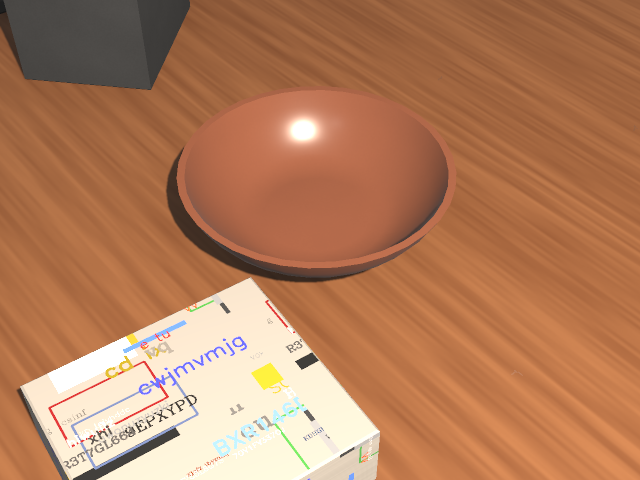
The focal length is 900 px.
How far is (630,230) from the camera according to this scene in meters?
0.372

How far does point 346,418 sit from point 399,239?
3.90 inches

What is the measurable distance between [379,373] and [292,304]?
4.5cm

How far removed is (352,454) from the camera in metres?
0.269

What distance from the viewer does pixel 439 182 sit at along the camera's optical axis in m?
0.358

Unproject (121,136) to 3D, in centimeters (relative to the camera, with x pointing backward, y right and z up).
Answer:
(-41.5, -9.2, 4.8)

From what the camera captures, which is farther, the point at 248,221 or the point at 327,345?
the point at 248,221

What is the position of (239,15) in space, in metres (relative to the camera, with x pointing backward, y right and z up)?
(-0.490, -0.044, 0.122)

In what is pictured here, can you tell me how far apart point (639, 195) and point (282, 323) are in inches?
7.08

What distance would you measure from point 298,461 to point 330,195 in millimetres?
145

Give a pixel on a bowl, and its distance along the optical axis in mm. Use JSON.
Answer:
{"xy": [316, 180], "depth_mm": 387}

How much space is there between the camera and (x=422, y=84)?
1.459ft

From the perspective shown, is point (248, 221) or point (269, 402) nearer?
point (269, 402)

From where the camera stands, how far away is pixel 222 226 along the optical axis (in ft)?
1.167

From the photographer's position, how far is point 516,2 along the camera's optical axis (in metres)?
0.500

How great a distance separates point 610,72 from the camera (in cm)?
45.2

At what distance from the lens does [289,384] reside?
0.923 feet

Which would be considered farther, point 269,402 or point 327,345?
point 327,345
